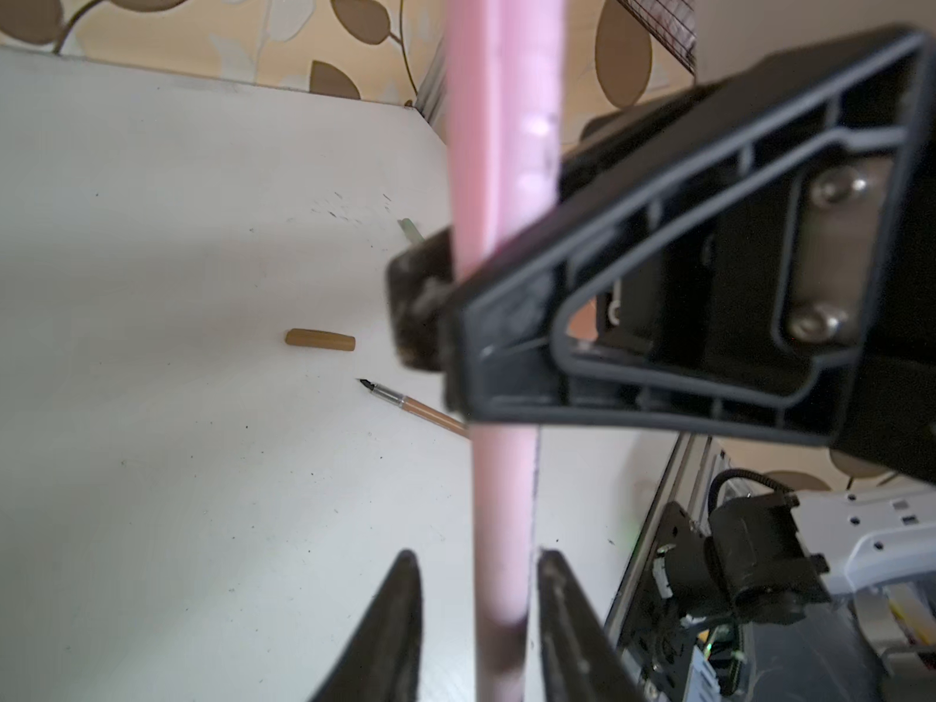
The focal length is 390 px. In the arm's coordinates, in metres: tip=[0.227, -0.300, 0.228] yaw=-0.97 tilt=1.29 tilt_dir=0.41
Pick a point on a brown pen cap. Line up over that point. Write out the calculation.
Brown pen cap: at (320, 340)
Going straight down, the gripper lands at: (282, 683)
Offset right in the image ≈ -0.044 m, after correcting for the viewing angle (in raw pixels, the point is right of the landing spot)
Offset up in the image ≈ 0.219 m
Image right, in the arm's axes = (cos(yaw), sin(yaw)) = (cos(-0.97), sin(-0.97)) = (0.565, -0.825)
Image up, in the arm's axes = (-sin(yaw), cos(yaw)) = (0.825, 0.565)
Move = offset right × image right + offset up × image up = -0.044 × (0.565, -0.825) + 0.219 × (0.825, 0.565) = (0.156, 0.160) m
New position = tip + move = (0.227, -0.300) + (0.156, 0.160) = (0.383, -0.140) m
Distance to move = √(0.156² + 0.160²) = 0.223 m
Already lined up (within 0.02 m)? 0.223 ≥ 0.02, so no
